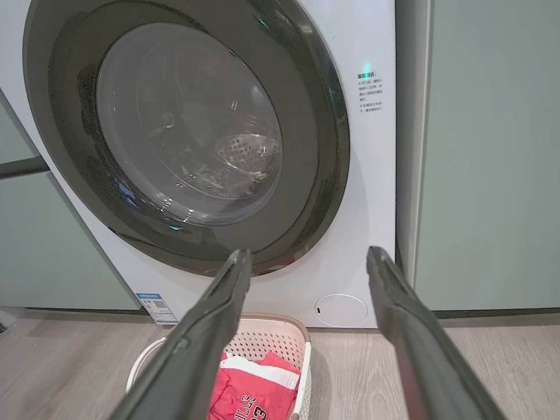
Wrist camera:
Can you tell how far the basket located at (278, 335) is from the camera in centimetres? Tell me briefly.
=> Somewhere near 56.3 cm.
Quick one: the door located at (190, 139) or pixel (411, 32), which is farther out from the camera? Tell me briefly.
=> The door located at (190, 139) is farther.
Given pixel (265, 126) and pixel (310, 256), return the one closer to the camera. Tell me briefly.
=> Pixel (265, 126) is nearer the lens.
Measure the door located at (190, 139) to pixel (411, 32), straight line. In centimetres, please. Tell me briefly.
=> 35.4 cm or so.
